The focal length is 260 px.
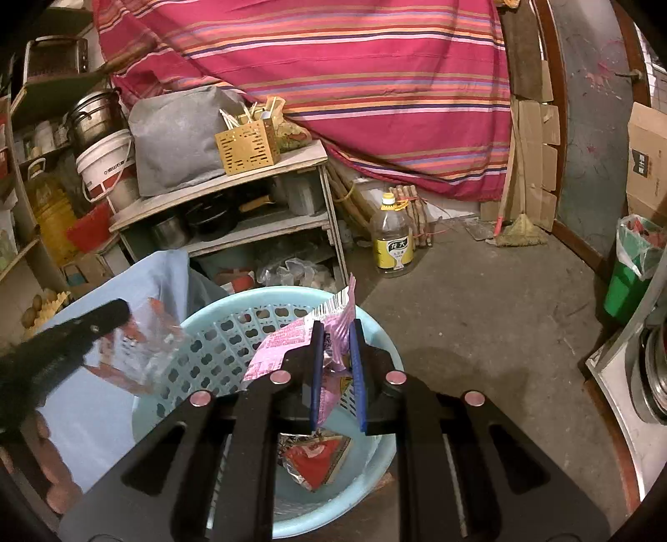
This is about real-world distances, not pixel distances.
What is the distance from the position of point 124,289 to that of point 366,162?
980mm

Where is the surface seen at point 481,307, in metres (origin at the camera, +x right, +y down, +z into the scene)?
(0.547, 0.151, 0.830)

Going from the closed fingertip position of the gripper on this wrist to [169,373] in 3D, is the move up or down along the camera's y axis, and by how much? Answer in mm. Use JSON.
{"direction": "down", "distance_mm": 79}

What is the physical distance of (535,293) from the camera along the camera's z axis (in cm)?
80.1

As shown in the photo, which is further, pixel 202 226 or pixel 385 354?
pixel 202 226

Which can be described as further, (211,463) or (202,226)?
(202,226)

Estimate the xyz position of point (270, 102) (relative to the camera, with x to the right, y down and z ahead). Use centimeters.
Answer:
(-21.5, -56.2, 73.7)

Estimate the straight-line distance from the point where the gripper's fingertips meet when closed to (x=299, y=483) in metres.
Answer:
0.28

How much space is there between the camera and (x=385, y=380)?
0.07 metres

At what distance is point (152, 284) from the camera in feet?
1.24

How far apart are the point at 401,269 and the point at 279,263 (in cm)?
48.3

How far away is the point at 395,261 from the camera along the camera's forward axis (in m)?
0.99

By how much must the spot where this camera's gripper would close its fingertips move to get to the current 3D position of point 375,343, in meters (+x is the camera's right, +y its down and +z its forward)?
(0.035, 0.029, 0.080)

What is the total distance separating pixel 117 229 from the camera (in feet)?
2.10

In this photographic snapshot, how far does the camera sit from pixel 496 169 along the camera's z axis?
1060mm

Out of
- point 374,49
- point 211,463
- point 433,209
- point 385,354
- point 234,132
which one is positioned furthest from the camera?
point 433,209

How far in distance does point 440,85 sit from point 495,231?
745 millimetres

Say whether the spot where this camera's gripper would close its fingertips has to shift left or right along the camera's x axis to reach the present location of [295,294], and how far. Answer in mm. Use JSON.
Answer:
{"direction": "left", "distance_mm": 42}

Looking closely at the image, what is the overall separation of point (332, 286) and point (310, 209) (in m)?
0.34

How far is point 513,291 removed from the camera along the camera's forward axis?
842mm

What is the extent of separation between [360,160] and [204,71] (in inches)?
30.75

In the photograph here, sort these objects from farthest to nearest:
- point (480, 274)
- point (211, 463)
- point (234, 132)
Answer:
point (480, 274) → point (234, 132) → point (211, 463)

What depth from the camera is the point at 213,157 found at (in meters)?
0.66

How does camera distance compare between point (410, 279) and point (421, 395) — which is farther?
point (410, 279)

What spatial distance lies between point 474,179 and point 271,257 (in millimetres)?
1022

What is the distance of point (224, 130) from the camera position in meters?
0.64

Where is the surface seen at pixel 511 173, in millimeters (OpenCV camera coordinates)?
(886, -459, 994)
